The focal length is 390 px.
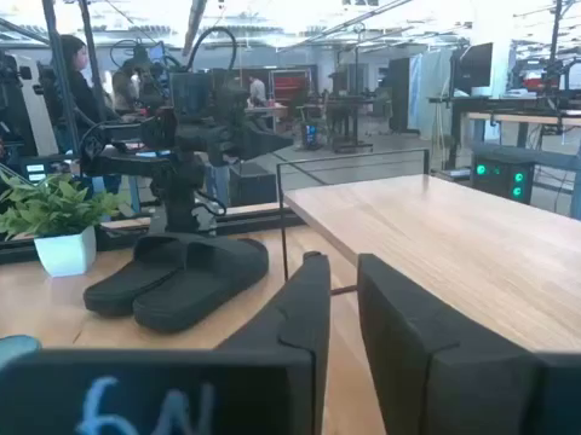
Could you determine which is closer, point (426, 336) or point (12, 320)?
point (426, 336)

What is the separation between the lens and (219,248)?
527 mm

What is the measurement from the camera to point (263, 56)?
12.760ft

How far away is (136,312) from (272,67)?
3817mm

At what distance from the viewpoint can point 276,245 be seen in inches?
26.96

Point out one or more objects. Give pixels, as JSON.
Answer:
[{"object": "shelf", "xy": [464, 247]}]

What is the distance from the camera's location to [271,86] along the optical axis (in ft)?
12.887

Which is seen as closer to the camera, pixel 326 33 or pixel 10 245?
pixel 10 245

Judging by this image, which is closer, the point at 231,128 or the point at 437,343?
the point at 437,343

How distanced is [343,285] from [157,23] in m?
3.675

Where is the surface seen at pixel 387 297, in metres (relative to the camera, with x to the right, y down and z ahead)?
(0.019, 0.016, 0.077)

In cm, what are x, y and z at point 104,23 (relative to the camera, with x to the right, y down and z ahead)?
(-159.8, -167.4, 341.8)

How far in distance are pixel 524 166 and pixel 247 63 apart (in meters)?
2.672

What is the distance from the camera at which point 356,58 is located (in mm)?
3984

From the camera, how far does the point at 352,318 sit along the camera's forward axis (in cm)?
45.4

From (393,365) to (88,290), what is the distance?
0.505 metres

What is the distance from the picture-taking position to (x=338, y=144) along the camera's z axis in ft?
13.318

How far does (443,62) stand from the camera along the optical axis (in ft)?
12.943
